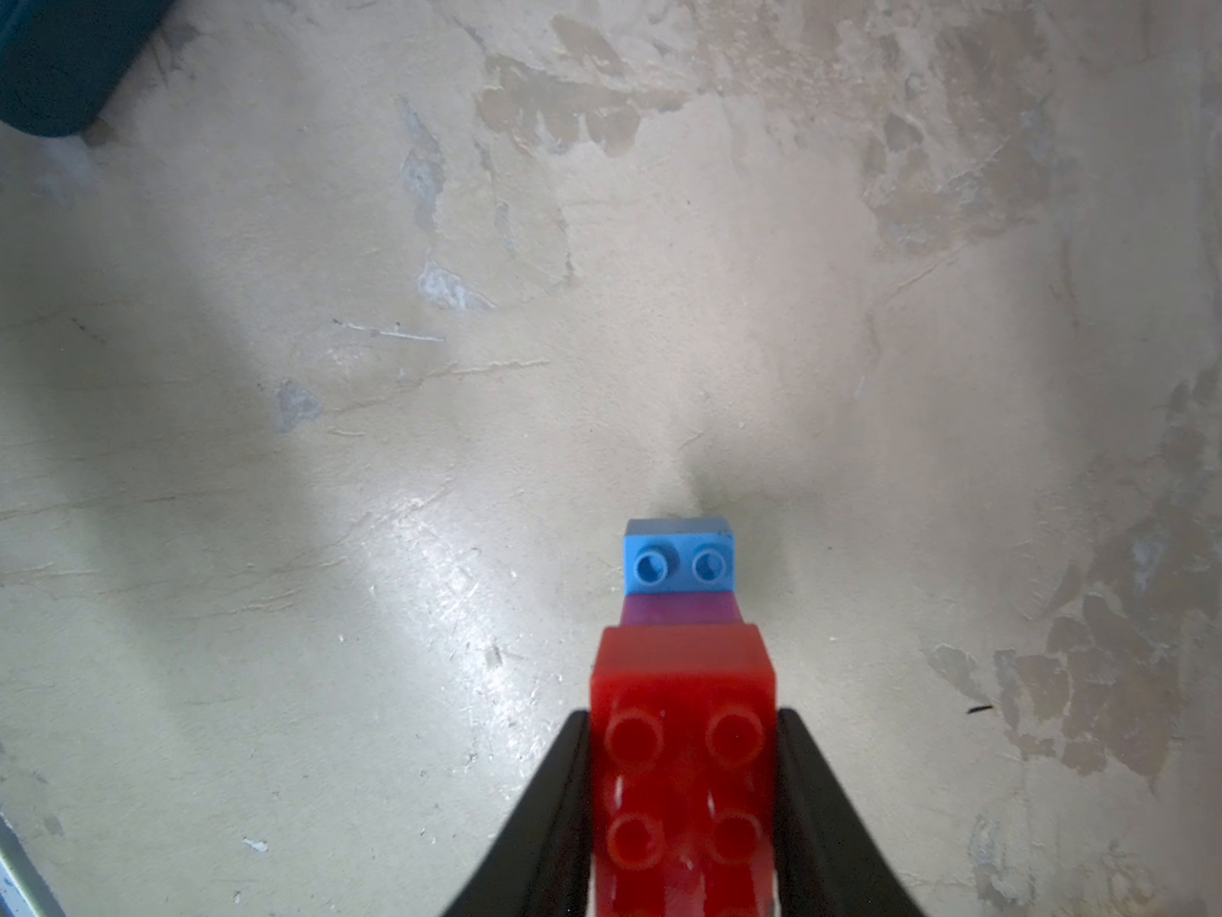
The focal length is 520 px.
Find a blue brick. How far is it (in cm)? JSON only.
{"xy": [675, 552], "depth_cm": 13.8}
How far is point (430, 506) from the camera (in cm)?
20.0
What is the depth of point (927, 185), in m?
0.199
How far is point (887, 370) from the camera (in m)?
0.204
